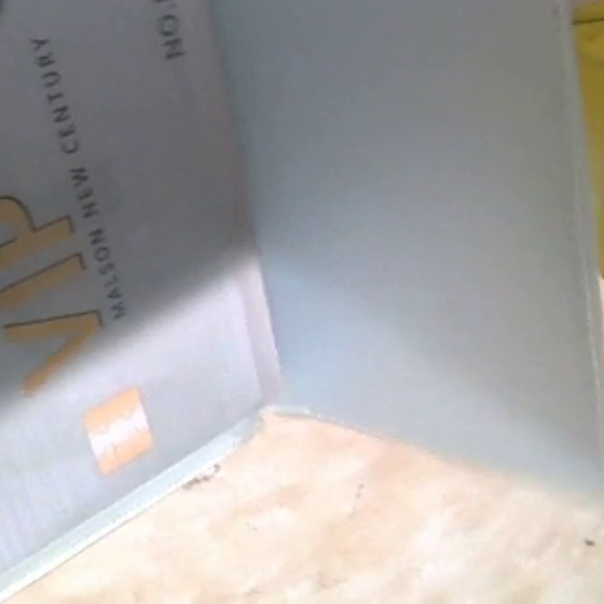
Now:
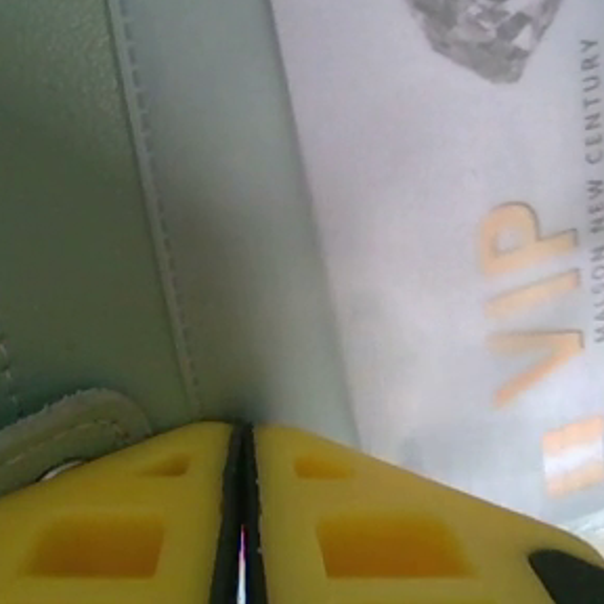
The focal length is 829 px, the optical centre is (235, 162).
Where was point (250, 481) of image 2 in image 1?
on the gripper
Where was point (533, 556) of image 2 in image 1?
on the gripper
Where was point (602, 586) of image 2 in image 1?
on the gripper
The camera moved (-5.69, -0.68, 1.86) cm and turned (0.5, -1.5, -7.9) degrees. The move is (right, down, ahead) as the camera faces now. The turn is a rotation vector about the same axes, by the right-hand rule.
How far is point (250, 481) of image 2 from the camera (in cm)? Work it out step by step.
In image 1: it moves with the camera, so can't triangulate
Estimated depth ≈ 8.1 cm
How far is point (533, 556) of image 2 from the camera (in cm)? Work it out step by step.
In image 1: it moves with the camera, so can't triangulate
Estimated depth ≈ 6.4 cm
